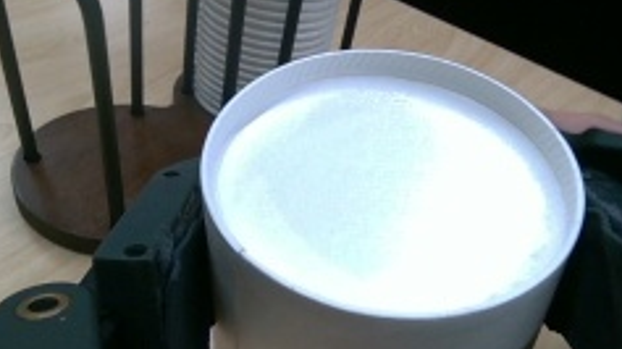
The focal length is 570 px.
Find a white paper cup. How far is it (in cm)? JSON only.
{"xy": [392, 190], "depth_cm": 8.9}
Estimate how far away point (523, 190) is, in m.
0.090
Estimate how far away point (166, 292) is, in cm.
7.8
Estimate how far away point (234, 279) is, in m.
0.080
